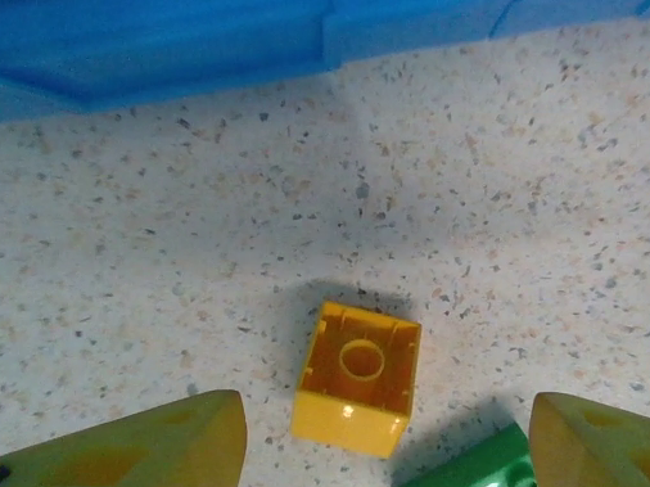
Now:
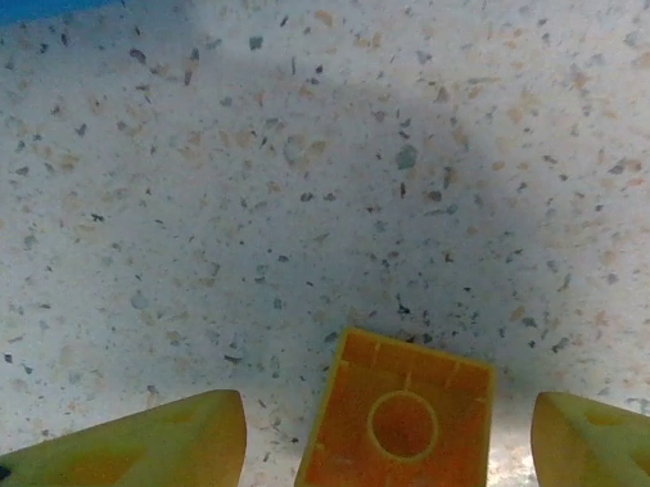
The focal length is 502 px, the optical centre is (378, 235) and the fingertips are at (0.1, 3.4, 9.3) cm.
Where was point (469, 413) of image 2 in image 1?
[404, 354]
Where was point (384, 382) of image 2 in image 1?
[349, 336]
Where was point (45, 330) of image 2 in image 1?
[108, 312]
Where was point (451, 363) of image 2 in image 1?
[393, 323]
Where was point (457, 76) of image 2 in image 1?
[394, 139]
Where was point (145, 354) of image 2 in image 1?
[181, 327]
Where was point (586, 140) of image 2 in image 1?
[476, 180]
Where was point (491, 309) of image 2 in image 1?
[419, 290]
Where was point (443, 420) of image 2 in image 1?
[388, 357]
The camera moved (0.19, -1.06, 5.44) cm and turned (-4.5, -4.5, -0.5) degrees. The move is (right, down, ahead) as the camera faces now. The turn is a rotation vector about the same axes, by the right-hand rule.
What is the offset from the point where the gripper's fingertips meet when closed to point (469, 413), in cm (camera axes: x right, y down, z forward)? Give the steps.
Same point in image 1: (404, 354)
Lens distortion: small
Corrected for the turn = (404, 354) rotated by (4.5, 4.5, 0.5) degrees = (442, 314)
Disparity in y = 314 - 413 = -99 px
Pixels from centre = 314 - 235 = 79 px
Depth = (focal length * move down - pixels from centre * move ahead) / disparity = (502 * (-1.06) - 79 * 5.44) / (-99) = (-532.12 - 429.76) / (-99) = -961.88 / (-99) = 9.7 cm
Right of the camera = (x - centre x) * depth / focal length = (469 - 378) * 9.7 / 502 = 1.8 cm
Down from the camera = (y - centre y) * depth / focal length = (413 - 235) * 9.7 / 502 = 3.4 cm
From the fingertips = (right, down, depth) - fingertips = (1.8, 3.4, 9.7) - (0.1, 3.4, 9.3) = (1.7, 0.0, 0.4) cm
Between the fingers? yes
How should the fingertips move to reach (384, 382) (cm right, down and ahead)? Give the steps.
Same point in image 1: (349, 336)
Lens distortion: small
Corrected for the turn = (349, 336) rotated by (4.5, 4.5, 0.5) degrees = (388, 295)
Disparity in y = 295 - 382 = -87 px
Pixels from centre = 295 - 235 = 60 px
Depth = (focal length * move down - pixels from centre * move ahead) / disparity = (502 * (-1.06) - 60 * 5.44) / (-87) = (-532.12 - 326.4) / (-87) = -858.52 / (-87) = 9.9 cm
Right of the camera = (x - centre x) * depth / focal length = (384 - 378) * 9.9 / 502 = 0.1 cm
Down from the camera = (y - centre y) * depth / focal length = (382 - 235) * 9.9 / 502 = 2.9 cm
From the fingertips = (right, down, depth) - fingertips = (0.1, 2.9, 9.9) - (0.1, 3.4, 9.3) = (0.0, -0.5, 0.6) cm
Between the fingers? maybe
